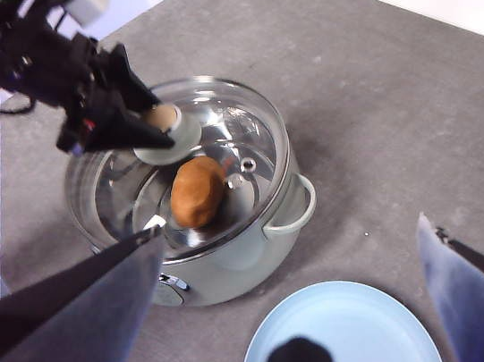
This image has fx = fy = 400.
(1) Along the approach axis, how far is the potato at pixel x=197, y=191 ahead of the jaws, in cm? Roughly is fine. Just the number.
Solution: 30
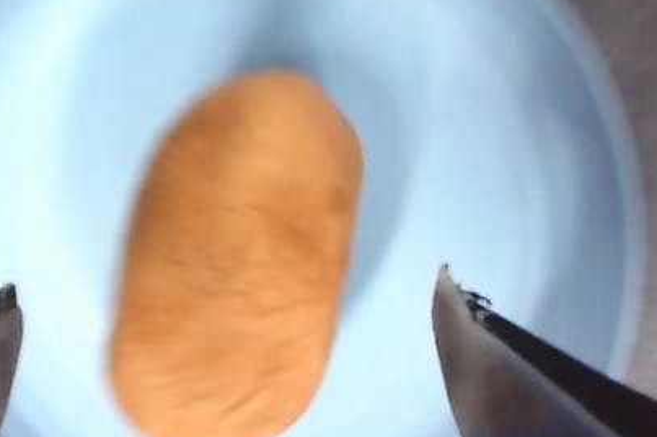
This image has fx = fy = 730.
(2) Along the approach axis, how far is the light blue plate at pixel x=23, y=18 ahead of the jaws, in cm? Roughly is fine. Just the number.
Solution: 8
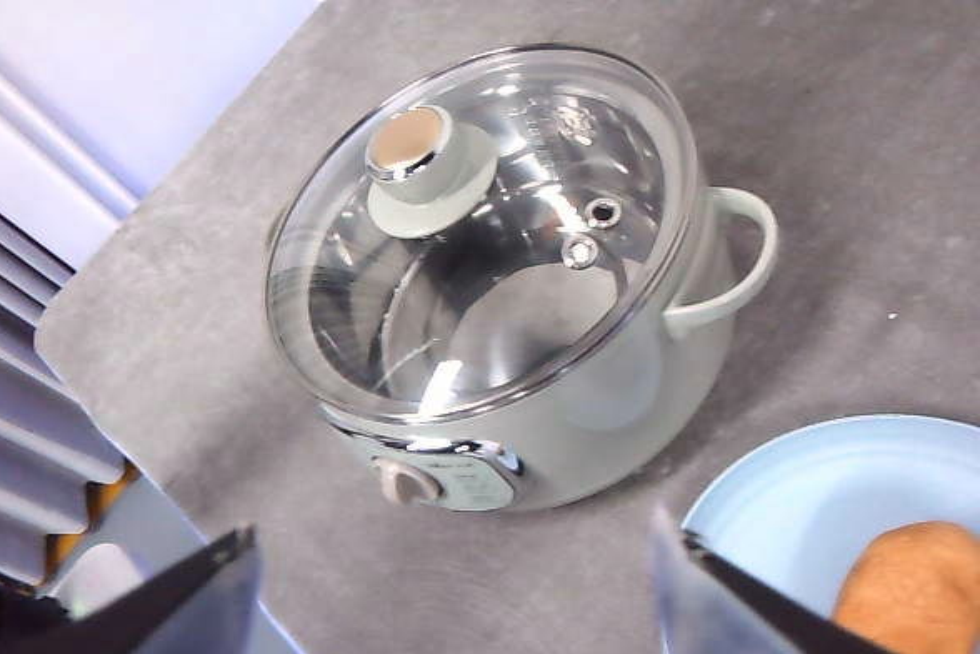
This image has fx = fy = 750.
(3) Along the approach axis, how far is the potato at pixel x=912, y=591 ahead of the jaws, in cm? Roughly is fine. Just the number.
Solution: 14
